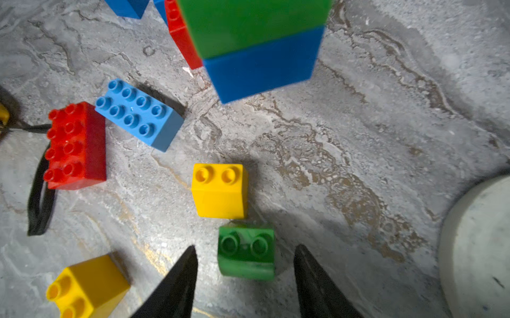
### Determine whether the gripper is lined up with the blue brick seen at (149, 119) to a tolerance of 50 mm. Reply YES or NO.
NO

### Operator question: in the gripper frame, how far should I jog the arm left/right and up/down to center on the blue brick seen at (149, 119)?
76 mm left and 49 mm up

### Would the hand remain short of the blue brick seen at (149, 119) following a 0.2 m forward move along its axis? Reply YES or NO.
NO

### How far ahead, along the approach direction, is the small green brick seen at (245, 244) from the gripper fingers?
around 6 mm

